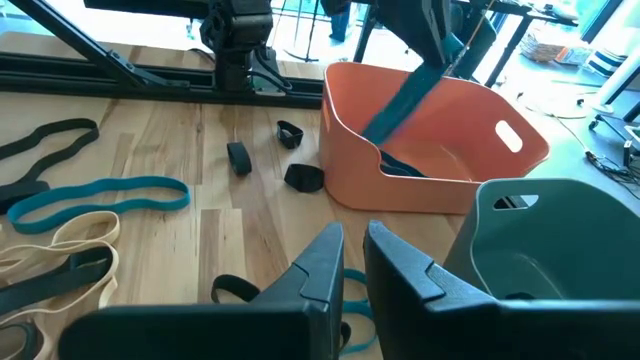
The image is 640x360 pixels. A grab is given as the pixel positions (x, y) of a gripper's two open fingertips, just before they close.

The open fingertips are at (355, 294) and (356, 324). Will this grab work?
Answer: Yes

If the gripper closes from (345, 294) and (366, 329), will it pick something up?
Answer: Yes

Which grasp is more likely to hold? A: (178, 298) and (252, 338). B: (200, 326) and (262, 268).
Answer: B

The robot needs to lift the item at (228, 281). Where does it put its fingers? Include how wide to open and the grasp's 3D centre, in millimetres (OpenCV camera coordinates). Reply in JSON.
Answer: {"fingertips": [[231, 312], [232, 268]], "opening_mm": 44, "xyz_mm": [-87, 100, 299]}

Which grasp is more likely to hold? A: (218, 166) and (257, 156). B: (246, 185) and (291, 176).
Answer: A

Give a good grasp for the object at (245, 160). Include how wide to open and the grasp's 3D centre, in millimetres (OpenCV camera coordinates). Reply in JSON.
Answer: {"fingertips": [[222, 163], [254, 159]], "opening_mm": 42, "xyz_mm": [-113, -26, 423]}

